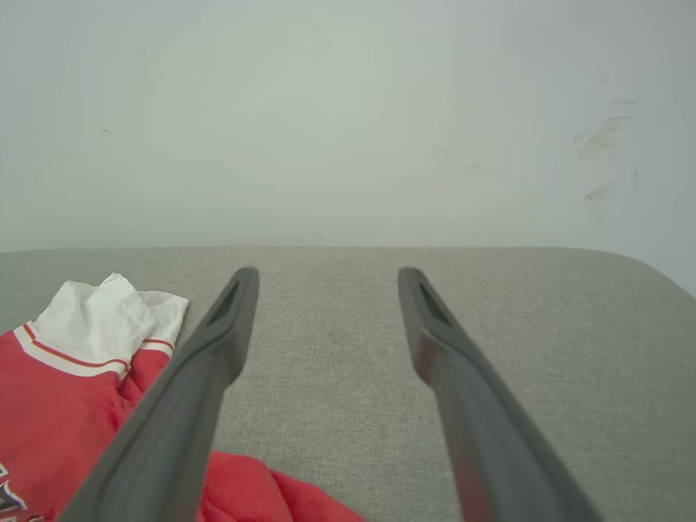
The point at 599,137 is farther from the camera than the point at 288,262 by 9.4 cm.
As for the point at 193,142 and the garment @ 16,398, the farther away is the point at 193,142.
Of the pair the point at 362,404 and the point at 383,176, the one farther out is the point at 383,176.
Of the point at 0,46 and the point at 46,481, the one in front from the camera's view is the point at 46,481.
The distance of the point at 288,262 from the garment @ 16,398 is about 29.9 cm.
